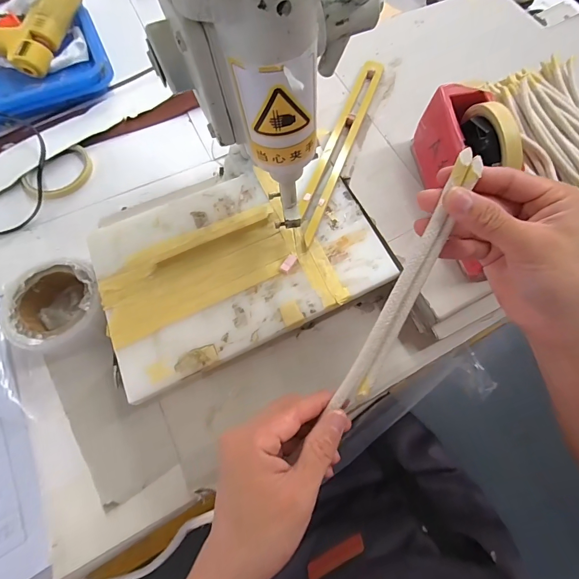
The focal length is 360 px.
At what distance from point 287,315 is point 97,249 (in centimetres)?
22.4

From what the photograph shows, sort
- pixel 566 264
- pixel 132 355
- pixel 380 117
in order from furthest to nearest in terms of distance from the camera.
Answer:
1. pixel 380 117
2. pixel 132 355
3. pixel 566 264

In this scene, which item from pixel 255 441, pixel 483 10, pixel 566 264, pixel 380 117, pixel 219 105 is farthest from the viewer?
pixel 483 10

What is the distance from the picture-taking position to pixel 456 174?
0.22 meters

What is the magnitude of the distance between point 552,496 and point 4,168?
2.758 ft

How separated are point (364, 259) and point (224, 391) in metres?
0.21

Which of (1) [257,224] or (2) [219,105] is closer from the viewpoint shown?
(2) [219,105]

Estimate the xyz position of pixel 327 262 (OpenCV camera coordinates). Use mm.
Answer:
(44, -32, 404)

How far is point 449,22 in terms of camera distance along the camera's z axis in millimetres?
512

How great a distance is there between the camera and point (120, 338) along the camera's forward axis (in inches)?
15.49

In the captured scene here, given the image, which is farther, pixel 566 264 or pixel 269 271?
pixel 269 271

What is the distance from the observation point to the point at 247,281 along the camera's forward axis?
40.4 centimetres

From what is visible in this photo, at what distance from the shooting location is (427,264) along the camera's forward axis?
241 mm

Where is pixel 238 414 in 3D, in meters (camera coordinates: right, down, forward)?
(-0.052, 0.132, 0.422)

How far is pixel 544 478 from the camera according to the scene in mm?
465

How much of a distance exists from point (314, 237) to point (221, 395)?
8.00 inches

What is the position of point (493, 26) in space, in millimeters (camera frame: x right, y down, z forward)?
(327, -424, 506)

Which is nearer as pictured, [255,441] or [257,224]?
[255,441]

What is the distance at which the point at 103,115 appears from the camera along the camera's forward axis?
54.8 cm

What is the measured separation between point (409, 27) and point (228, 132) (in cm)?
46.0

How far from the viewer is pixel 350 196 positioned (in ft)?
1.41

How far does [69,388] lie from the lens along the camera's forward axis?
1.445 ft

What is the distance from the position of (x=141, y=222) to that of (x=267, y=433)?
290mm
